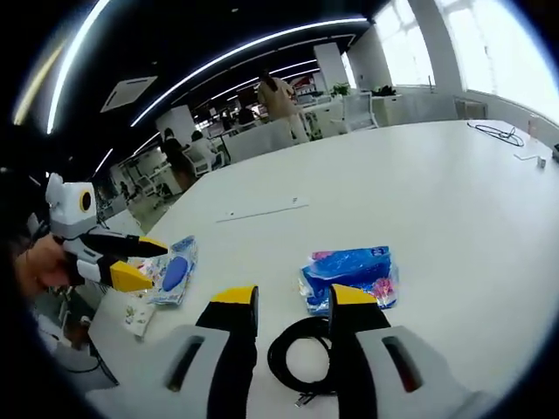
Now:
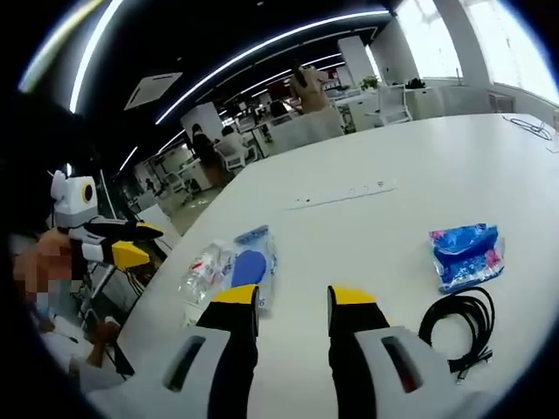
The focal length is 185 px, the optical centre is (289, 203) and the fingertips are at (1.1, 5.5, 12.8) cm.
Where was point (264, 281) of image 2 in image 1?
[182, 283]
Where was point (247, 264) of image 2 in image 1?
[175, 268]
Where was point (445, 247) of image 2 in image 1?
[322, 270]
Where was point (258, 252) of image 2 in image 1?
[184, 258]
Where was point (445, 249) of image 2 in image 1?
[316, 272]
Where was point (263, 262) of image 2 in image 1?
[185, 267]
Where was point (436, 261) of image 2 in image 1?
[304, 283]
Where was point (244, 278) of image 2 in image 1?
[171, 279]
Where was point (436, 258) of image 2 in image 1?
[305, 280]
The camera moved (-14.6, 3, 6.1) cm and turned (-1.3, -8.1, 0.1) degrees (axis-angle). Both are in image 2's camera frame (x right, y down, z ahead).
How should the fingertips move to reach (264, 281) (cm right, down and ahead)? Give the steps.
In image 1: (182, 283)
Lens distortion: too large to triangulate
Depth by eye ≈ 31.1 cm
Right of the camera ≈ -4.6 cm
Down from the camera ≈ 14.1 cm
From the fingertips = (right, down, depth) - fingertips = (-4.6, 14.1, 31.1) - (1.1, 5.5, 12.8) = (-5.7, 8.6, 18.3) cm
Is that point where the fingertips would close? no
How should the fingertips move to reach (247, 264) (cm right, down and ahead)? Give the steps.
In image 1: (175, 268)
Lens distortion: too large to triangulate
Depth by eye ≈ 36.2 cm
Right of the camera ≈ -8.7 cm
Down from the camera ≈ 12.8 cm
From the fingertips = (right, down, depth) - fingertips = (-8.7, 12.8, 36.2) - (1.1, 5.5, 12.8) = (-9.8, 7.3, 23.4) cm
Is that point where the fingertips would close? no
